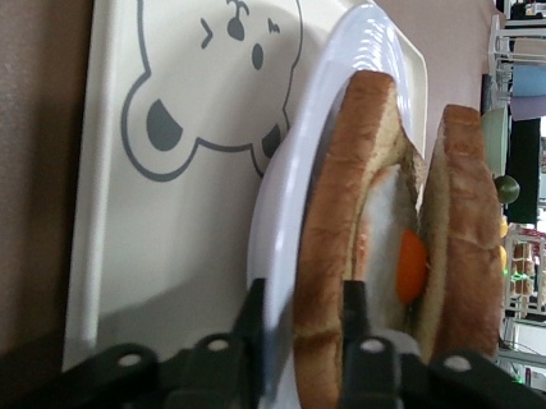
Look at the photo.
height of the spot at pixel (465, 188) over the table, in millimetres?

~88 millimeters.

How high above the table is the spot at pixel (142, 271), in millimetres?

~0 millimeters.

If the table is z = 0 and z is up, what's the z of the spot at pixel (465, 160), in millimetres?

~86 millimeters.

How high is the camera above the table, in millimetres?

~112 millimeters.

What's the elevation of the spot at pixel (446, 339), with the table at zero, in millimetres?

~88 millimeters.

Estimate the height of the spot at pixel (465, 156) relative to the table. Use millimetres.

~85 millimeters.

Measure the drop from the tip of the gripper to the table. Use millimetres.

~44 millimeters.

